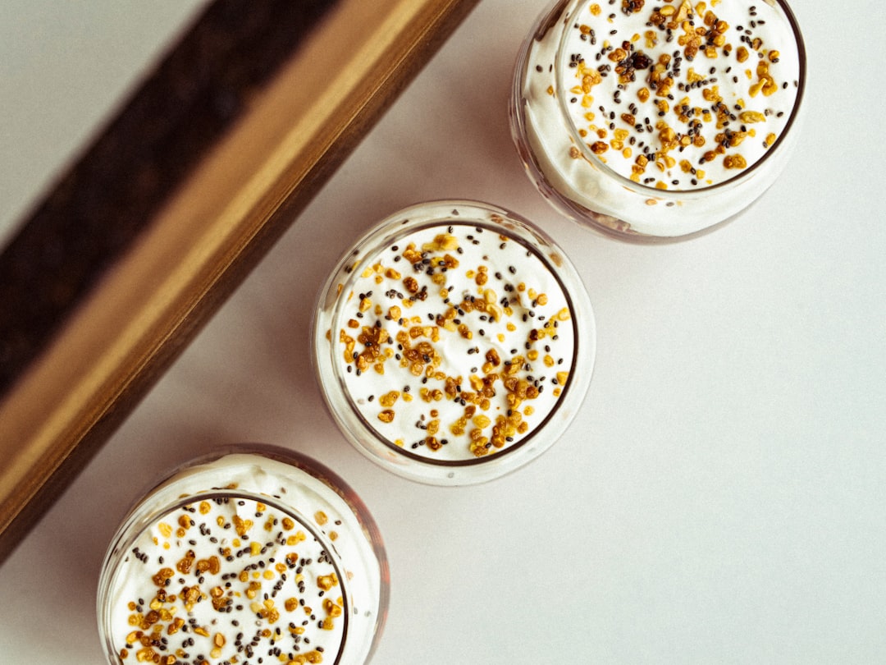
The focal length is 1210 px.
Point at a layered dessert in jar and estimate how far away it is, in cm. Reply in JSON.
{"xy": [454, 342], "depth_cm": 36.1}
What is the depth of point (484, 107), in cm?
39.0
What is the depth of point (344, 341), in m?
0.361
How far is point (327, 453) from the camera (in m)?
0.392
